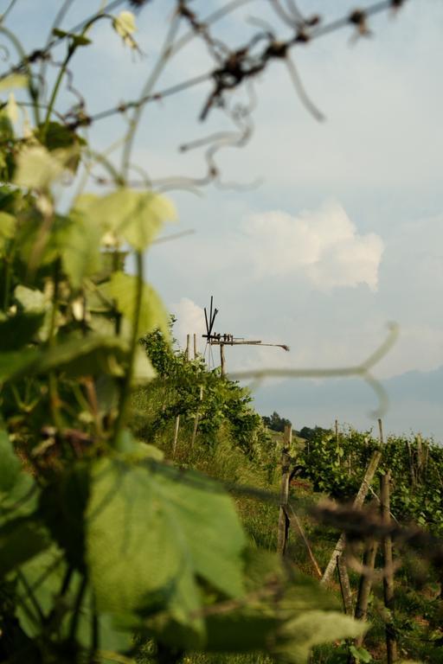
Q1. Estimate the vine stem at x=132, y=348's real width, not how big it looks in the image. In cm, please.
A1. Around 0.6 cm across.

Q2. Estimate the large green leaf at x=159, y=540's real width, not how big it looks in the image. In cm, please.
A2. Around 13.5 cm across.

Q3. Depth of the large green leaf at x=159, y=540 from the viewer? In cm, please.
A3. The depth is 79.8 cm.

